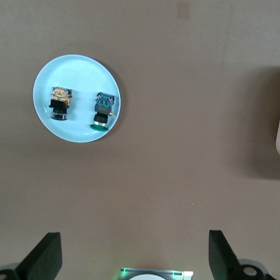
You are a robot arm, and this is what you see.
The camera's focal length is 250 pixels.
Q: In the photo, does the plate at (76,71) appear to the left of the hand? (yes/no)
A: yes
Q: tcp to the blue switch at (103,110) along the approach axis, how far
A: 36.2cm
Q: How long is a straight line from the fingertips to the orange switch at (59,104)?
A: 41.8cm
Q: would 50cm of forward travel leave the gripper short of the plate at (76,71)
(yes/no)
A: no
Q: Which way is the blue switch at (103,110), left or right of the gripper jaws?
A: left
